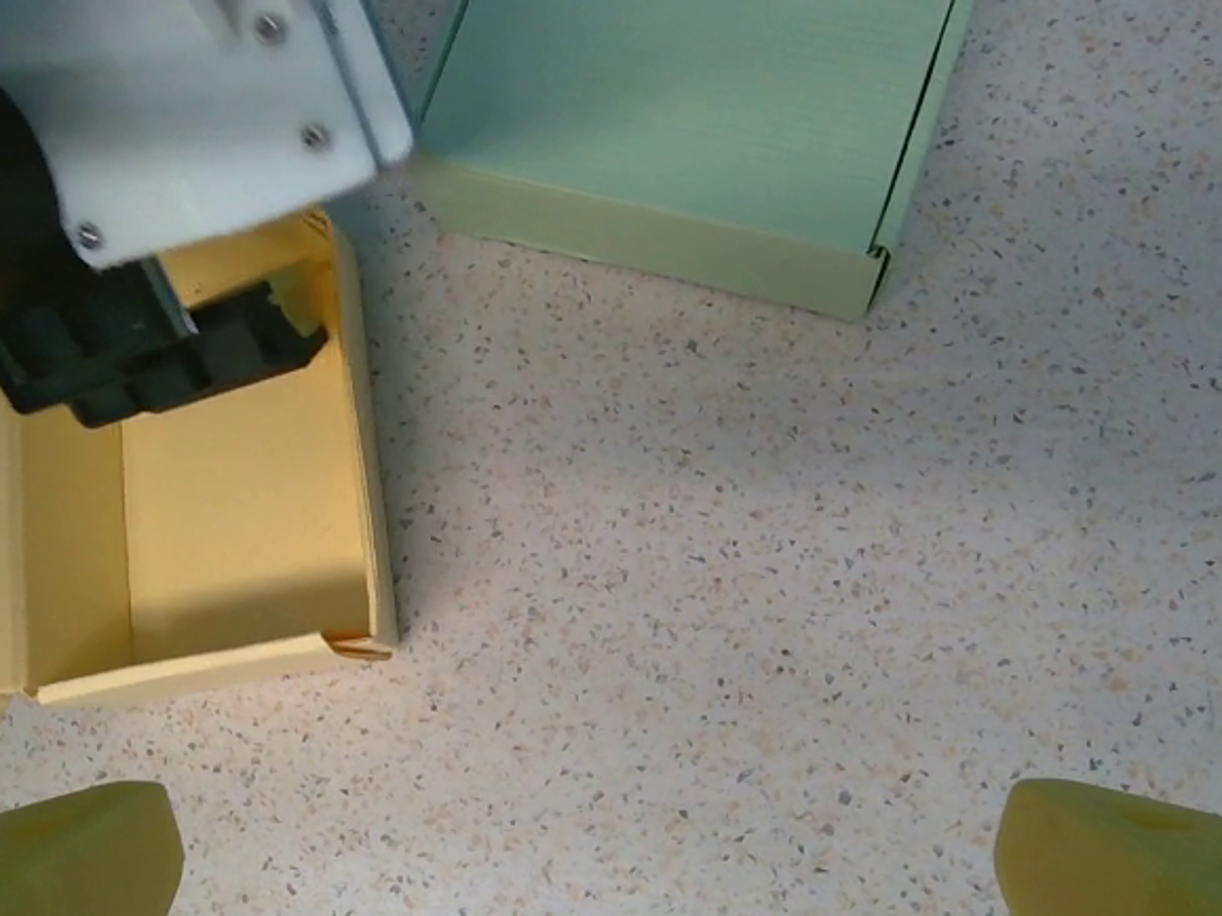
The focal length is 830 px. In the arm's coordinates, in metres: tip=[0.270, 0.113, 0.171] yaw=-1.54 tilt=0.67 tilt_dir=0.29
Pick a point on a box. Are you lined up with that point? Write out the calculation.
Box: pixel (735, 146)
Spot straight below the gripper: (688, 726)
Offset right in the picture ≈ 0.021 m
Offset up in the picture ≈ 0.159 m
Picture right, in the arm's axes = (cos(yaw), sin(yaw)) = (cos(-1.54), sin(-1.54)) = (0.031, -1.000)
Picture up, in the arm's axes = (-sin(yaw), cos(yaw)) = (1.000, 0.031)
Move = offset right × picture right + offset up × picture up = 0.021 × (0.031, -1.000) + 0.159 × (1.000, 0.031) = (0.160, -0.016) m
New position = tip + move = (0.270, 0.113) + (0.160, -0.016) = (0.430, 0.097) m
Distance to move = √(0.160² + (-0.016)²) = 0.161 m
Lined up (within 0.02 m)? 0.161 ≥ 0.02, so no
